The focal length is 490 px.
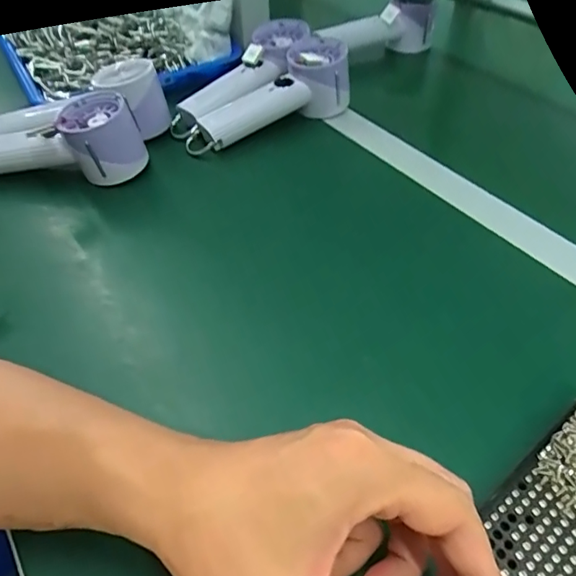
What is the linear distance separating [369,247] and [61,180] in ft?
1.148

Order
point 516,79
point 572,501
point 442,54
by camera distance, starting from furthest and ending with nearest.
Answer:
point 516,79 > point 442,54 > point 572,501

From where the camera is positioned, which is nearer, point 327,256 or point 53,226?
point 53,226

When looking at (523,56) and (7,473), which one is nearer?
(7,473)

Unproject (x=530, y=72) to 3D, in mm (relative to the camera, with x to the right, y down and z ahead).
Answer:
(473, -420, 957)

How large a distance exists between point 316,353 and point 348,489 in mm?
459

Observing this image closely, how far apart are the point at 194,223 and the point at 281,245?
107mm

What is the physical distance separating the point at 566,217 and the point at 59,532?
121.4 cm

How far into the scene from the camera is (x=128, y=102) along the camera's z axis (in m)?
0.464

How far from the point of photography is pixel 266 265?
58.9cm

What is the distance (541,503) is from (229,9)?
1.863ft

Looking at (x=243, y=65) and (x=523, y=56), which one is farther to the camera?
(x=523, y=56)

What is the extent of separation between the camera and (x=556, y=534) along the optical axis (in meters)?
0.242

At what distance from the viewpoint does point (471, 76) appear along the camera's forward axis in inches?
36.60

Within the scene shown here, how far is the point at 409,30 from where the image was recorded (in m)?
0.641

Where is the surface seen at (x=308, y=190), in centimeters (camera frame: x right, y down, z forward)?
(2.3, -11.1, 55.8)

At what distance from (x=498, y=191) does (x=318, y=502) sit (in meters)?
1.103

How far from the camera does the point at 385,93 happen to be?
68.5cm

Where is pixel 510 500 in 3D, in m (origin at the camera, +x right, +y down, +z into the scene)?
(0.115, 0.110, 0.253)

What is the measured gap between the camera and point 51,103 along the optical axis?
0.477 m

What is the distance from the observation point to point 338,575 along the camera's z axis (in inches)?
8.88

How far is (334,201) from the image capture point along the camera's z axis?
1.887ft

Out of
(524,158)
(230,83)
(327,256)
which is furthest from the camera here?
(524,158)
